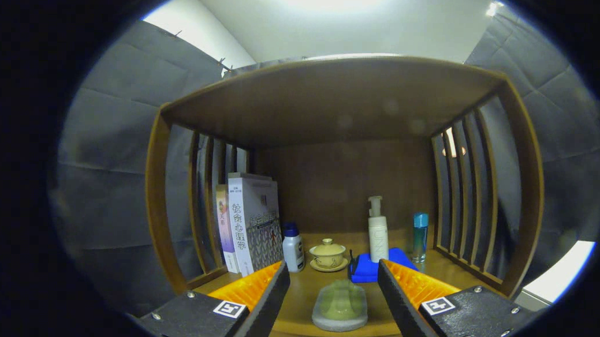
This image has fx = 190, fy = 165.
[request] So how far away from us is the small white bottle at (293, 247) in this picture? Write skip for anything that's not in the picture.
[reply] 0.370 meters
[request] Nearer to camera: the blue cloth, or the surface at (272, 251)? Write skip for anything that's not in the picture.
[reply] The blue cloth
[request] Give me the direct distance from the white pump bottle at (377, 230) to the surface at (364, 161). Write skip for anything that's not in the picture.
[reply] 0.214 meters
